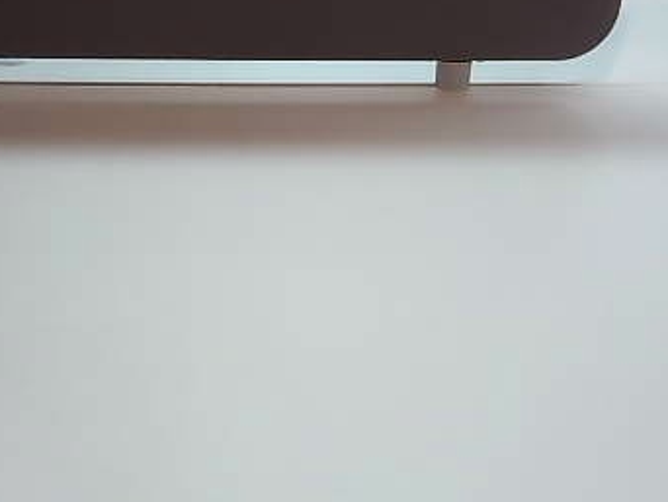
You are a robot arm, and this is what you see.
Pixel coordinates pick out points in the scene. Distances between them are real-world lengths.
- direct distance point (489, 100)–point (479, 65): 6.4 centimetres
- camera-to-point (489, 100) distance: 60.1 centimetres
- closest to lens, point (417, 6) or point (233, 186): Point (233, 186)
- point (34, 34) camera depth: 58.0 centimetres
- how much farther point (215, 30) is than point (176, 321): 20.1 centimetres
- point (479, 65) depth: 65.5 centimetres
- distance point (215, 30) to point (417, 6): 13.1 centimetres
